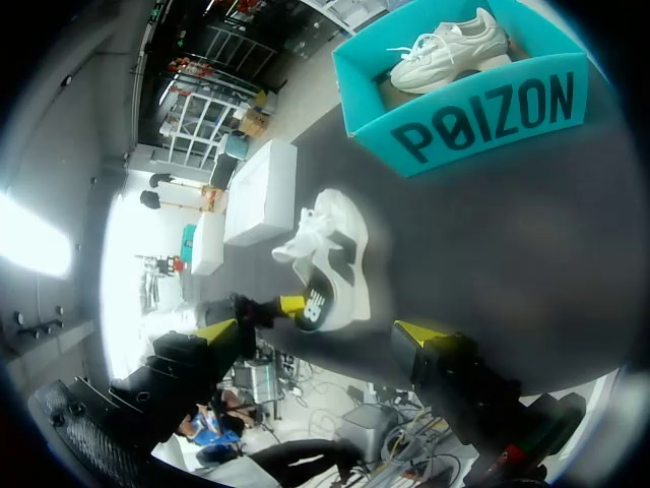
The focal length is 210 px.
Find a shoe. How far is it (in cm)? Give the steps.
Position in the image: (326, 249)
Opposite edges: (308, 210), (349, 322)
Size in pixels = sqrt((349 - 308)^2 + (322 - 210)^2) = 119 px
True size ≈ 23.1 cm
Distance = focal length * true size / size in pixels = 210 * 23.1 / 119 = 40.8 cm
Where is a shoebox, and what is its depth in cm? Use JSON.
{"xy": [411, 137], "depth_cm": 24.9}
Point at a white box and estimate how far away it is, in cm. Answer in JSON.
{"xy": [262, 188], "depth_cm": 59.2}
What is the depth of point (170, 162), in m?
3.760
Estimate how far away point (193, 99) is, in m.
2.835
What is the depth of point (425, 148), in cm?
26.9
